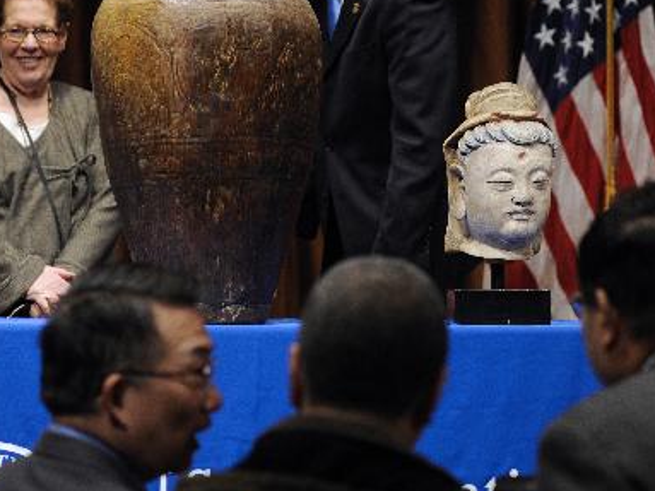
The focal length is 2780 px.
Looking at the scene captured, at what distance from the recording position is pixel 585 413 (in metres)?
3.09

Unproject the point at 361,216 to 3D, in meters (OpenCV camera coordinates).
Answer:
(0.08, -0.07, 6.74)

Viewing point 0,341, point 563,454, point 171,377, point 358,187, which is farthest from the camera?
point 358,187

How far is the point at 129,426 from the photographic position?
3614mm

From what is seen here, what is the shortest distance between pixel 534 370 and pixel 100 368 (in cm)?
228

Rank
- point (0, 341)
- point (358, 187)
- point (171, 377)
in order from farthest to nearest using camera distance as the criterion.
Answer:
point (358, 187) → point (0, 341) → point (171, 377)

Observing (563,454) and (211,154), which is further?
(211,154)

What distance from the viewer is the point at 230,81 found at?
19.8 feet

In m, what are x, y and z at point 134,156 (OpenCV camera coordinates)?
(-0.43, -0.20, 6.12)

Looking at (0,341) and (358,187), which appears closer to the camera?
(0,341)

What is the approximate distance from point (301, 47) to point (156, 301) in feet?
8.38

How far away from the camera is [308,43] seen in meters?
6.20

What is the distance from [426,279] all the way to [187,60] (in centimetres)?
295

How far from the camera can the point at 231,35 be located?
19.7ft

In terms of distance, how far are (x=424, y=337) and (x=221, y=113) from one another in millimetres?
3053

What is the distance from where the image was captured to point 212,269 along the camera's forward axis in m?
6.17

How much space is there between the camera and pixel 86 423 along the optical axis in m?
3.59

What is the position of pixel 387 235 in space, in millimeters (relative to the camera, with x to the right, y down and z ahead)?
(141, -24, 6538)

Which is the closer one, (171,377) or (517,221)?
(171,377)

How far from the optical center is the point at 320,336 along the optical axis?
9.87 ft

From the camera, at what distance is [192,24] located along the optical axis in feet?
19.7

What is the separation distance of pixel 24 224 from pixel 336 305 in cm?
388

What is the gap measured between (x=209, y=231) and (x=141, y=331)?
8.21 feet
